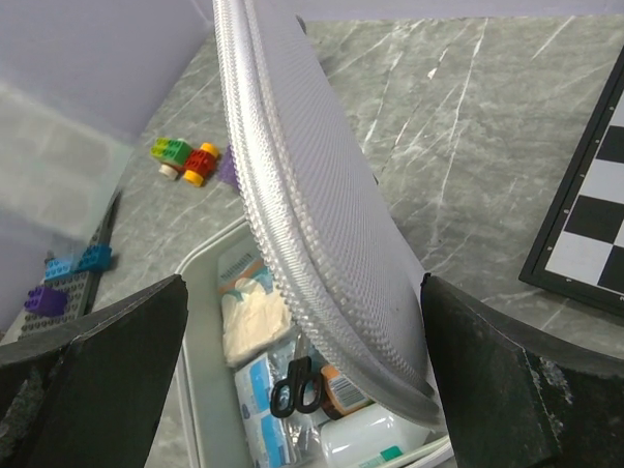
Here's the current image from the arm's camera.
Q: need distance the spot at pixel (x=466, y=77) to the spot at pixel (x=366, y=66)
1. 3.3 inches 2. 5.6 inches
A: 2.
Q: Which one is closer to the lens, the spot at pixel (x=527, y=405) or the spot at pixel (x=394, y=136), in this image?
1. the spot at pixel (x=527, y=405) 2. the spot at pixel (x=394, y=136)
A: 1.
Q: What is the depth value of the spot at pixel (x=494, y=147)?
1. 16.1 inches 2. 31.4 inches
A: 1.
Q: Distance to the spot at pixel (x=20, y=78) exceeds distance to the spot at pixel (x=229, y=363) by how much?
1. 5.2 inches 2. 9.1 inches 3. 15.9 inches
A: 2.
